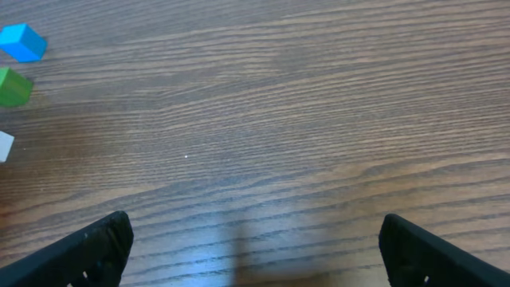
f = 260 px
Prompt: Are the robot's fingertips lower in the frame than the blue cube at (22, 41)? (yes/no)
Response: Yes.

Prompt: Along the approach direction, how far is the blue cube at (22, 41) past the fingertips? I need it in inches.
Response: Approximately 8.5 inches.

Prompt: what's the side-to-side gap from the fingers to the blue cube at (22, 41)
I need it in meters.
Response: 0.248 meters left.

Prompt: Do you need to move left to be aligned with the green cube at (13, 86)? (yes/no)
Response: Yes.

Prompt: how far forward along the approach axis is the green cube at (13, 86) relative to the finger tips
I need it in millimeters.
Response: Approximately 171 millimeters.

